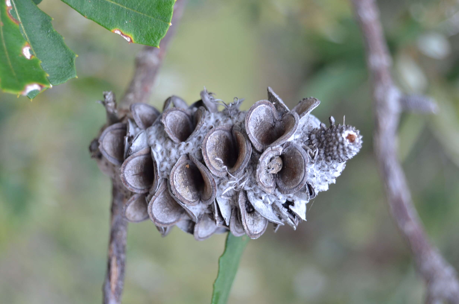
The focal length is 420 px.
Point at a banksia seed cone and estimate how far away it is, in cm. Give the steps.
Pixel: (226, 163)
Edges: (110, 161), (360, 148)
Span in pixels = sqrt((360 - 110)^2 + (161 - 148)^2) = 250 px
True span ≈ 8.0 cm
Depth = focal length * true span / span in pixels = 420 * 8.0 / 250 = 13.4 cm
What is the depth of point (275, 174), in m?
0.133
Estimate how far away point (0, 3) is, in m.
0.116
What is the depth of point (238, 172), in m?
0.129
